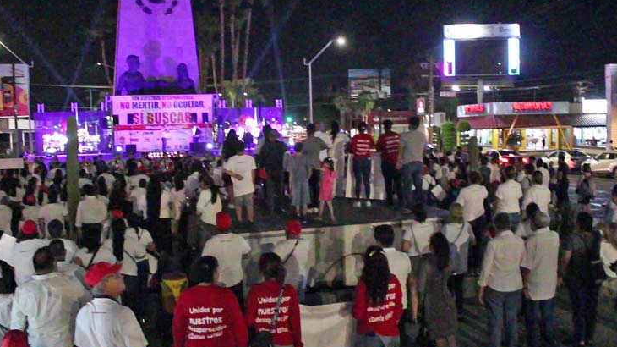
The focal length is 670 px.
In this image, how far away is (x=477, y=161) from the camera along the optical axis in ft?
46.4

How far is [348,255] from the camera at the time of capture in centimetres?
1014

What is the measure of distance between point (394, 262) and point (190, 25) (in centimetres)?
3359

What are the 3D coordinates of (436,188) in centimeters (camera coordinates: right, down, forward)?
(250, 29, 1299)

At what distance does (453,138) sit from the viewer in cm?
4149

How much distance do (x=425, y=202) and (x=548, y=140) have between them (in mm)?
46203

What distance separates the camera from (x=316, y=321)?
6.38 meters

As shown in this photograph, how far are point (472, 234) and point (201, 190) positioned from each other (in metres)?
4.75

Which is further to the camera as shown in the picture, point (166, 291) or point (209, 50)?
point (209, 50)

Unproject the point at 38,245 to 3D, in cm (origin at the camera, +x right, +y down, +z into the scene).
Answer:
(-300, 79, 739)

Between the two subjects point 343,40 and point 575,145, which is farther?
point 575,145

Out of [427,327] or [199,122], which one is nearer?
[427,327]

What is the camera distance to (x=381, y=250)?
6.00 m

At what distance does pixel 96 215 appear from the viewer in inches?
405

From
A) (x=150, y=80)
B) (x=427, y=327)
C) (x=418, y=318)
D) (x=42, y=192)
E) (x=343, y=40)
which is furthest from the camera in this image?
(x=150, y=80)

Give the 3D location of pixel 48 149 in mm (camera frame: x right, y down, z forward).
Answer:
(-13833, -1283, 35379)

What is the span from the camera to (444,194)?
13.1 m

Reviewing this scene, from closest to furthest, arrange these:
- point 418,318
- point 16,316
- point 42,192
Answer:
1. point 16,316
2. point 418,318
3. point 42,192

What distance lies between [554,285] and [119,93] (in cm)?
3220

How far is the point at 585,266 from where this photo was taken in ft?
25.4

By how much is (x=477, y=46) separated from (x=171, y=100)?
4114cm

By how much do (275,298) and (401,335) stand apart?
6.41 feet

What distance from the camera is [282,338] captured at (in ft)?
17.8
